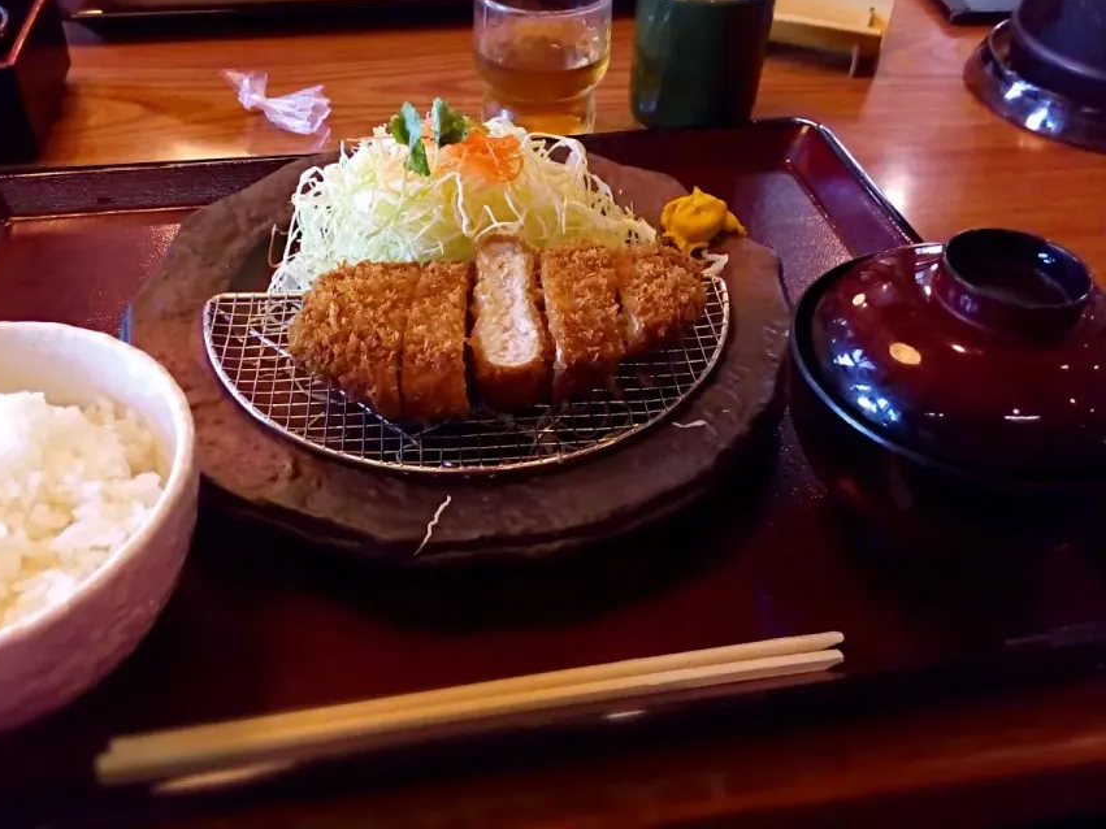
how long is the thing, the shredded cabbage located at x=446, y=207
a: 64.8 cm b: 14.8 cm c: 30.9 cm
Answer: b
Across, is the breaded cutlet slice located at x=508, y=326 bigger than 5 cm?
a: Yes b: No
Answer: b
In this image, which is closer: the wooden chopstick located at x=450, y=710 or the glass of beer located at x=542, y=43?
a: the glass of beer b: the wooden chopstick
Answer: b
